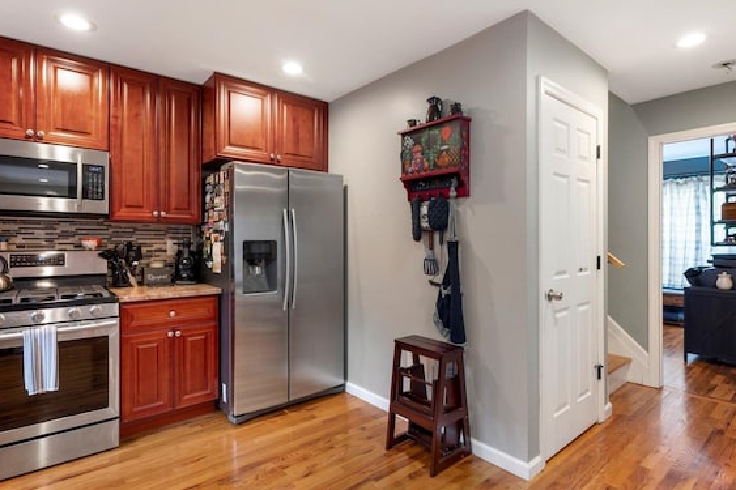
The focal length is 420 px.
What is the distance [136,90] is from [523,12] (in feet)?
8.33

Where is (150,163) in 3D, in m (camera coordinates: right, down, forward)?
(-1.57, -0.59, 2.97)

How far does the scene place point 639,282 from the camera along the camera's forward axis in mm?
3716

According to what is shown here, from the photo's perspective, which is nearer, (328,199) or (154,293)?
(154,293)

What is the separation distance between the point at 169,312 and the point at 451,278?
184cm

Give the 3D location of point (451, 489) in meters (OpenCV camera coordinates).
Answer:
(0.42, 1.24, 2.16)

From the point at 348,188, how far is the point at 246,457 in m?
2.06

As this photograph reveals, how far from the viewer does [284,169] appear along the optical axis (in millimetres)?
3040

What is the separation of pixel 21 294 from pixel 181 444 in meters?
1.30

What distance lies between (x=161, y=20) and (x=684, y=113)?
152 inches

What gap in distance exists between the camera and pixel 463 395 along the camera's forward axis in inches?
96.3

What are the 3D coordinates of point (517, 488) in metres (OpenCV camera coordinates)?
(0.75, 1.23, 2.18)

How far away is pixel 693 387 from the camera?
3.69 metres

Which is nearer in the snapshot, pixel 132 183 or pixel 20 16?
pixel 20 16

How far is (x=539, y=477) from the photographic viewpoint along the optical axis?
228 centimetres

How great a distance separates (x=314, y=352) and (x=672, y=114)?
11.4 ft

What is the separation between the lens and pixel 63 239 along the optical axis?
2847 mm

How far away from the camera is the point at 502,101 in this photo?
236 cm

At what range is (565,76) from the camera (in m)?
2.57

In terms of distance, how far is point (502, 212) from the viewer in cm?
235

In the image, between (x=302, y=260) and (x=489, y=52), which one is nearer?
(x=489, y=52)
